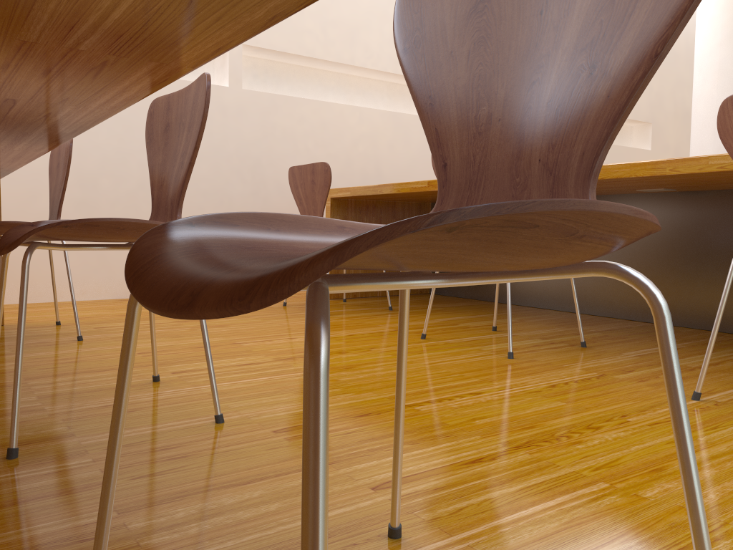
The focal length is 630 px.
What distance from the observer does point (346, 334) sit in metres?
2.34

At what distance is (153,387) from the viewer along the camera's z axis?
1524 mm

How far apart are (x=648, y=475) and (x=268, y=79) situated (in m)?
3.61

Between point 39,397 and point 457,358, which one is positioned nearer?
point 39,397

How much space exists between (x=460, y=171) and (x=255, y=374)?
46.1 inches

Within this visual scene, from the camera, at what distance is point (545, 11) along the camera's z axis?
1.86 feet

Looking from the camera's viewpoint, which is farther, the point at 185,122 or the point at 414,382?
the point at 414,382

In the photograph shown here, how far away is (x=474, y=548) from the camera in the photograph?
76 cm

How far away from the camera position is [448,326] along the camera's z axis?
2554 millimetres

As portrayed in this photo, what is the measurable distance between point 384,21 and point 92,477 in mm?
3933

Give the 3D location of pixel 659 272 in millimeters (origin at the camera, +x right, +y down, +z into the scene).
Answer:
(1245, -11, 2695)

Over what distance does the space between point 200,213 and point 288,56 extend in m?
1.17

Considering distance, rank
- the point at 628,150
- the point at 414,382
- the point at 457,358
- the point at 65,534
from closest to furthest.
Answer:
the point at 65,534
the point at 414,382
the point at 457,358
the point at 628,150

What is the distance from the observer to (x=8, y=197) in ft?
10.1

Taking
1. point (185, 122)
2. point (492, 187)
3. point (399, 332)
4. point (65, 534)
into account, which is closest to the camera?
point (492, 187)

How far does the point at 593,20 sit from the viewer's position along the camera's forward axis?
0.52 m

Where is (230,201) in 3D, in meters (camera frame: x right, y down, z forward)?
(-0.80, -0.43, 3.75)

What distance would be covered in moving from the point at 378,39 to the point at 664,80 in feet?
11.5

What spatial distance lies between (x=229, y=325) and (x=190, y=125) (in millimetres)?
1338

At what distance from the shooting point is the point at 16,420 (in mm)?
1050

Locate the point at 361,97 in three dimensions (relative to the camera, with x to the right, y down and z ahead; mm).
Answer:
(-38, -1254, 4492)

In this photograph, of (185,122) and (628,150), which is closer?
(185,122)

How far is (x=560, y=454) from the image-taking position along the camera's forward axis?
109 centimetres
